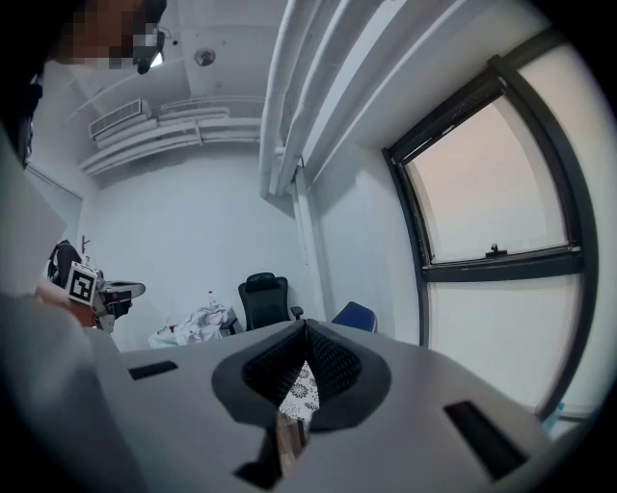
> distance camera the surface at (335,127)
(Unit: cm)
84.4cm
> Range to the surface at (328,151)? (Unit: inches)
41.4in
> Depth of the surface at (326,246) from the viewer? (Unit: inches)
52.5in
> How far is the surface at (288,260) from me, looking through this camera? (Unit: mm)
1540mm
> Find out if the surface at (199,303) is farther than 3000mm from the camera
no
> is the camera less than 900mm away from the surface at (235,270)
no
